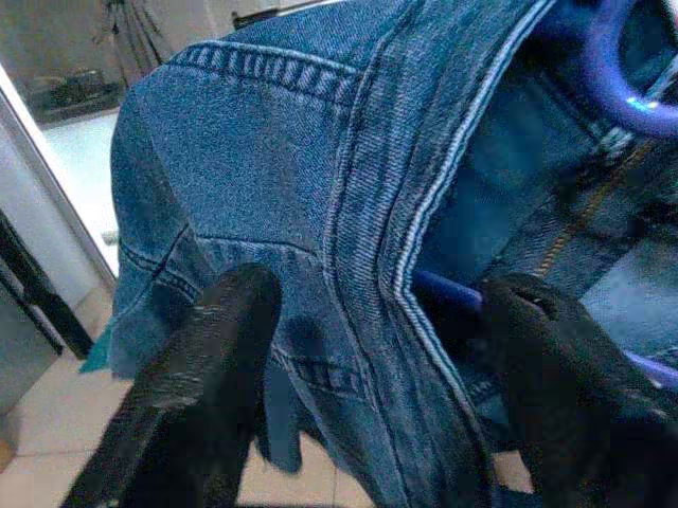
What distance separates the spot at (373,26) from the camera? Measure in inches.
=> It's about 3.9 in away.
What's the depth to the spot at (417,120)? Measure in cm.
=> 8.9 cm, roughly.
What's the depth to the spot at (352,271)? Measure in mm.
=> Its depth is about 100 mm.
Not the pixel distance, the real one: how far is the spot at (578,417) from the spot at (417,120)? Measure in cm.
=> I'd say 6.1 cm.
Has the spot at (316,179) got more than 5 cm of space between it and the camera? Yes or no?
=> yes
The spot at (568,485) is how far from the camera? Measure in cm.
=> It's roughly 6.9 cm from the lens.
